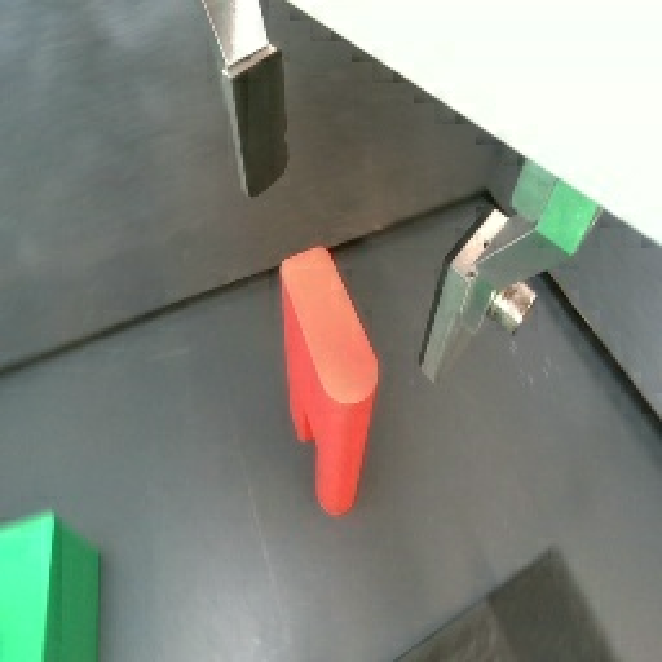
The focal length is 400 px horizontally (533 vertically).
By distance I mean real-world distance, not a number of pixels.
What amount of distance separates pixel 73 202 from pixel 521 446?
31.2 centimetres

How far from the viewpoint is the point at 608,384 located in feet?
0.903

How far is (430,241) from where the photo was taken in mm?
334

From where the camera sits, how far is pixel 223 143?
0.284 m

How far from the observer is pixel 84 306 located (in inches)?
10.75

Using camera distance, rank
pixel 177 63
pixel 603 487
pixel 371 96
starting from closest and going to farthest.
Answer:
1. pixel 603 487
2. pixel 177 63
3. pixel 371 96

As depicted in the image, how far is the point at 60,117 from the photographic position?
0.254 meters

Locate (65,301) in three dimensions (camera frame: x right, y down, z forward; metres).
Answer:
(-0.173, -0.015, 0.269)

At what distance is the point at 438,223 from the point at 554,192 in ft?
0.875

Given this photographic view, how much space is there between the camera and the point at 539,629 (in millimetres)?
190

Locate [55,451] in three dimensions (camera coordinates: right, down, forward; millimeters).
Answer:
(-166, 56, 248)

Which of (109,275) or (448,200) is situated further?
(448,200)

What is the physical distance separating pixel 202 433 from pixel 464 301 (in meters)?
0.193

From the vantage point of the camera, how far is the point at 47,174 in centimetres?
25.6

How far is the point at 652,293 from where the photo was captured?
0.867ft

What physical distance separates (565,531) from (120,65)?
1.142 feet

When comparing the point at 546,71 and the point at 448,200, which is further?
the point at 448,200

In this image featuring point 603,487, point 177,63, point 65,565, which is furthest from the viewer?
point 177,63

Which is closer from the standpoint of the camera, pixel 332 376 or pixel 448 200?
pixel 332 376

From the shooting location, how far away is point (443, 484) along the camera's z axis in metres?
0.242

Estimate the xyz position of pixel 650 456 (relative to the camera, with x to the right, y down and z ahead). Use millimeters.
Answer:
(206, 59, 252)

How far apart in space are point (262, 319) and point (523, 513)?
0.636ft

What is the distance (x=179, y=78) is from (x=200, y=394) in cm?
16.0
